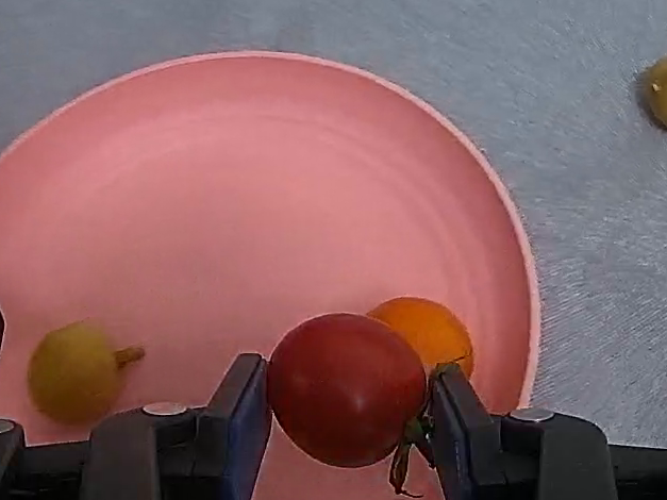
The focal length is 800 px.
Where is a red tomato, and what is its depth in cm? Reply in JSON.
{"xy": [344, 383], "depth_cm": 13.4}
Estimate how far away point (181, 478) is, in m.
0.09
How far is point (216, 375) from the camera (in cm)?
23.7
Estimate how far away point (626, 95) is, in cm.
29.0
